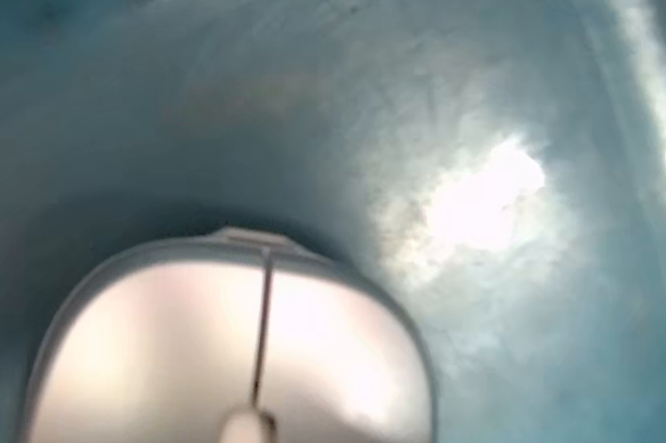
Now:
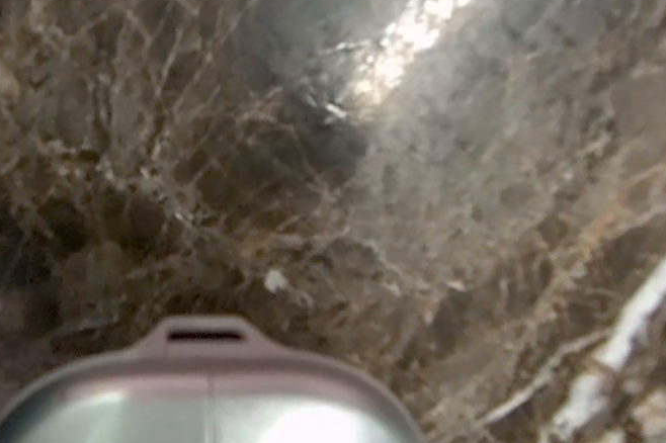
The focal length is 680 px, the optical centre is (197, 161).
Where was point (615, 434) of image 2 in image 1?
out of view
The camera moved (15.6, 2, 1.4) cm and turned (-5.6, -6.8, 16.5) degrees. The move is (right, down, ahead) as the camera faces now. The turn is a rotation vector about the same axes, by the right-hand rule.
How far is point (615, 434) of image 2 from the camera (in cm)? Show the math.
Match in image 1: out of view, so can't triangulate
Depth: about 11.8 cm
